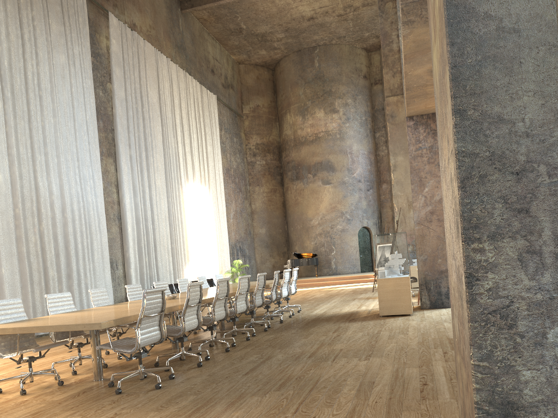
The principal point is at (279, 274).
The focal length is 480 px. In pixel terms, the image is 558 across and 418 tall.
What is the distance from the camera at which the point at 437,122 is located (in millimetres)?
3080

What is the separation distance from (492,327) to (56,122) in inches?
452

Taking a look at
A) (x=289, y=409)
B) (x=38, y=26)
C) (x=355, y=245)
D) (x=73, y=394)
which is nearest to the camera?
(x=289, y=409)

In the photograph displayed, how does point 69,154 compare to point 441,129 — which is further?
point 69,154

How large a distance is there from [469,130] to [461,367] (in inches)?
51.7

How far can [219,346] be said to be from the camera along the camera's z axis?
714cm

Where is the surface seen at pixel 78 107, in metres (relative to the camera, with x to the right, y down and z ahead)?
(-5.00, -4.15, 11.96)

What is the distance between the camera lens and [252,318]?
857cm

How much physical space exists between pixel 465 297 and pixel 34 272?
999 centimetres

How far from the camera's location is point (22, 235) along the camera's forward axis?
32.3 ft

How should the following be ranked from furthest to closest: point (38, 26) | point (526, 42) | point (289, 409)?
point (38, 26) → point (289, 409) → point (526, 42)

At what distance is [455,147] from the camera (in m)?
2.14

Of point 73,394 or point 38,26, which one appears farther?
point 38,26

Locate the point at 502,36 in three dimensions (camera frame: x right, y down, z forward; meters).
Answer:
(0.96, -1.03, 2.06)

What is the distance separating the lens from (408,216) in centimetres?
1629

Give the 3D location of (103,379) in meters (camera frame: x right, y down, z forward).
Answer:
(-2.03, 1.22, 5.55)

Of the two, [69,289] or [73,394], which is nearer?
[73,394]

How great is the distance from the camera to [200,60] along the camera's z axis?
65.5ft

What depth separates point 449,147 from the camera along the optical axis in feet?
7.87

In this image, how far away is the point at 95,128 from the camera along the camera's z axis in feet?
41.4

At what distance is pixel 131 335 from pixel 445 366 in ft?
21.3

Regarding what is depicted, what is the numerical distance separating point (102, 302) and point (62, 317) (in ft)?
5.49

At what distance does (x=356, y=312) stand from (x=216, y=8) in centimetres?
1525
